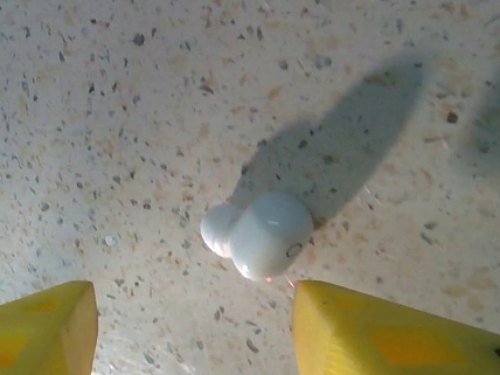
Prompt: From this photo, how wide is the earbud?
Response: 2.1 cm.

